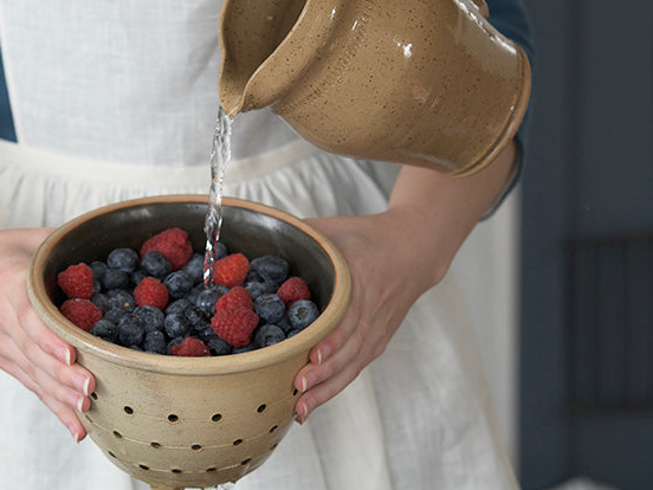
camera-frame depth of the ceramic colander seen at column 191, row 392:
1.1 meters
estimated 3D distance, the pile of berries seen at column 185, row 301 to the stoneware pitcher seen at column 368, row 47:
0.2 meters
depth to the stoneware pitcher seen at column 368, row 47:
1.2 meters
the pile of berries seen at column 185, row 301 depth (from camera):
1.2 meters
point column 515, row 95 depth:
1.3 meters
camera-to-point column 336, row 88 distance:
1.2 meters
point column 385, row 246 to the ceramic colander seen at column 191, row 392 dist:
0.3 meters
